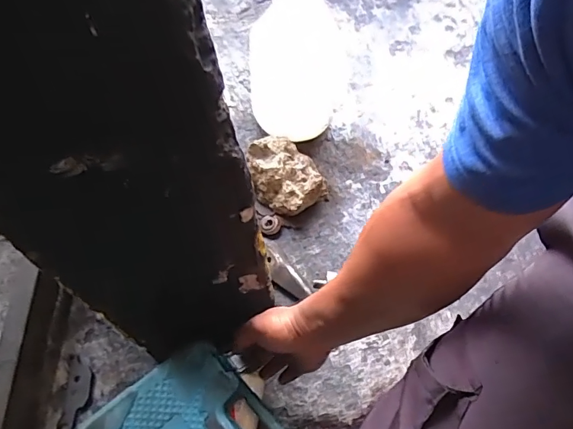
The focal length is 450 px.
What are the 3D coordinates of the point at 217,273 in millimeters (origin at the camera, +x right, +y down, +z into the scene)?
(-74, 66, 497)

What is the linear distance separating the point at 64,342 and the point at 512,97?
678 millimetres

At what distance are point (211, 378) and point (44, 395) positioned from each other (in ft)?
0.935

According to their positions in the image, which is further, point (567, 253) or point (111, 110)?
point (567, 253)

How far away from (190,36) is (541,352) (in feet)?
1.035

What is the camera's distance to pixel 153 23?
0.868 ft

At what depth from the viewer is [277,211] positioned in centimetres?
77.1

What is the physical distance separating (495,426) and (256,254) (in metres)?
0.300

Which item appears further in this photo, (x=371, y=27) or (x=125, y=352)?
(x=371, y=27)

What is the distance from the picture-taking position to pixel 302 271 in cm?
72.7

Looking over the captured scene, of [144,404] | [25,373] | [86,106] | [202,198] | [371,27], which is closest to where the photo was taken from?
[86,106]

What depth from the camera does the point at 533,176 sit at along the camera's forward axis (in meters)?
0.242

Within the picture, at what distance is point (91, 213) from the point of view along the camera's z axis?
1.146 feet

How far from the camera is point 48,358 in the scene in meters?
0.663

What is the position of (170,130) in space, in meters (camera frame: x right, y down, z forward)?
(-0.077, -0.056, 0.324)

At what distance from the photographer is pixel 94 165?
318mm

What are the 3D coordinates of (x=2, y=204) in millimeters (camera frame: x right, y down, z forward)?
(-183, -4, 318)

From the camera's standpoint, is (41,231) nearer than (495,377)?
No

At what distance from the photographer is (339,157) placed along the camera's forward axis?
0.854 m

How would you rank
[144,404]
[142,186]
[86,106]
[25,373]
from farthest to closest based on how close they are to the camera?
[25,373]
[144,404]
[142,186]
[86,106]

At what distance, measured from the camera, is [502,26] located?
0.689 ft

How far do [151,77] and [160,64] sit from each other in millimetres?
11

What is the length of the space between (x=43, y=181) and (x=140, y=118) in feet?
0.245
